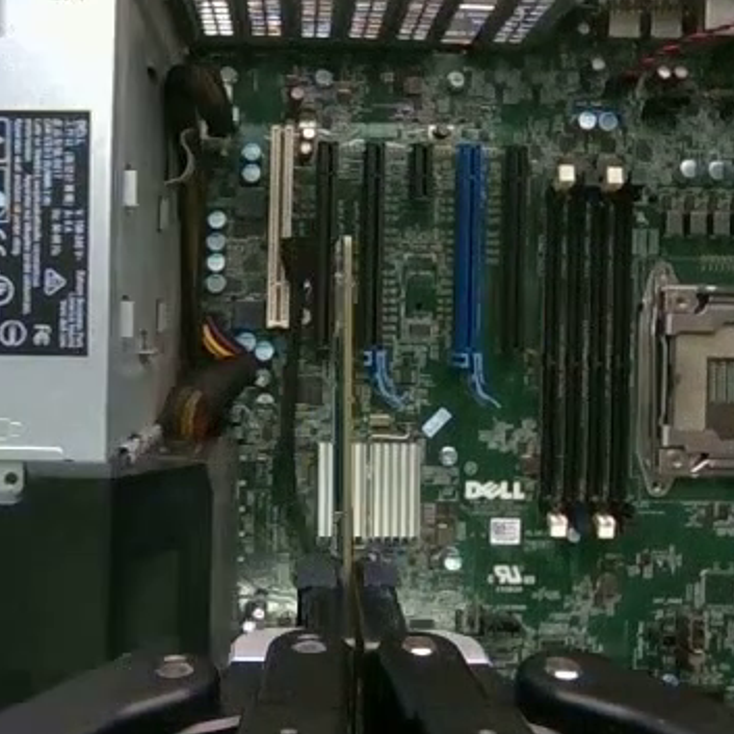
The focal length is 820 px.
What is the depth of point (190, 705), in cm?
9.4
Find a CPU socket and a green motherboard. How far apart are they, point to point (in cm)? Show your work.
CPU socket: pixel (724, 350), depth ≈ 35.8 cm
Green motherboard: pixel (562, 194), depth ≈ 35.7 cm
Gap in the image plane ≈ 9.9 cm
Depth gap = 35.8 - 35.7 = 0.1 cm
Distance = √(gap in the image plane² + depth gap²) = √(9.9² + 0.1²) = 9.9 cm
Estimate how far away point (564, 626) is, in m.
0.360
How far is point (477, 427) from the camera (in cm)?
36.1
